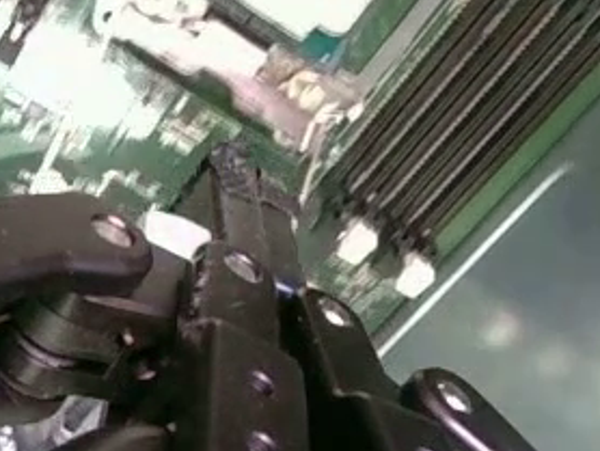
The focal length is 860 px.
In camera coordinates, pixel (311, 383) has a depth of 112 mm.
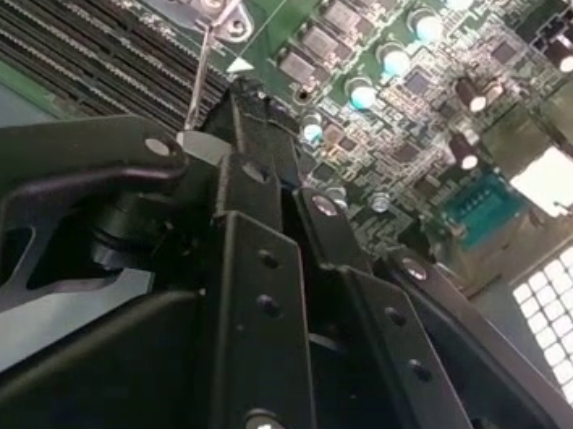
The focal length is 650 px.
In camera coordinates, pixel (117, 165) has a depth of 97 mm.
